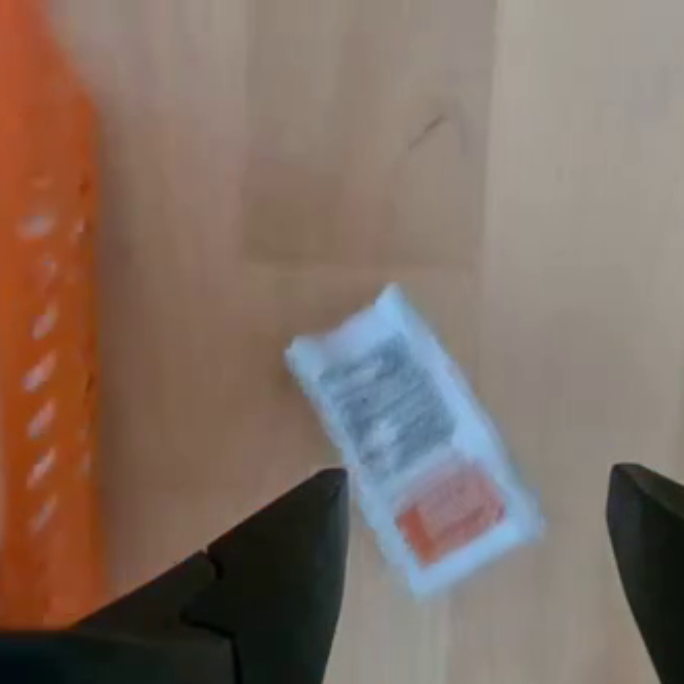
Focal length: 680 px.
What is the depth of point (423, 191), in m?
0.133
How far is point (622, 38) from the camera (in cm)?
13.2
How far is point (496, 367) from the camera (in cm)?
13.9
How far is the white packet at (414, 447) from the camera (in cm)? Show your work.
True size ≈ 5.9 cm
Edges: (342, 324), (482, 564)
Size in pixels = √((482 - 342)² + (564 - 324)²) = 278 px
Distance from the camera = focal length × true size / size in pixels = 680 × 5.9 / 278 = 14.4 cm
